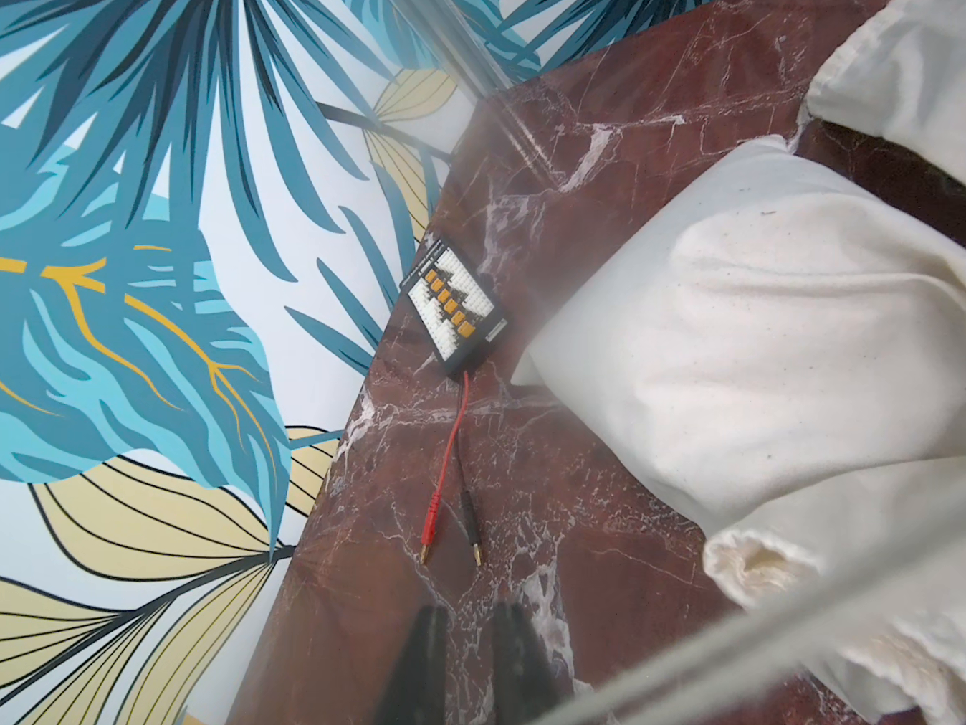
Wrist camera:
Taken left-right from the claw, the cloth seen at x=795, y=358 is located 131 mm right.
In the pointing direction, the distance still to close between the jaws and the cloth seen at x=795, y=358 is 109 mm.
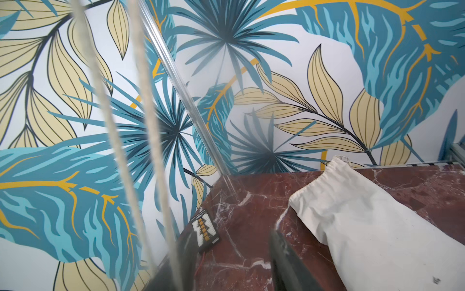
Taken left-right from the claw, the cloth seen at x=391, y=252 is located 228 mm right.
In the pointing direction, the distance still to close between the jaws and the cloth is 80 mm.
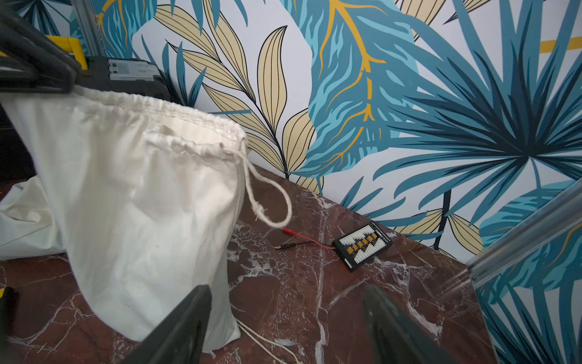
Taken left-right from the claw, the white drawstring seen at x=247, y=166 is located 28 mm left.
In the pointing direction, the distance still to close between the jaws and the white drawstring seen at x=247, y=166 is 66 mm.
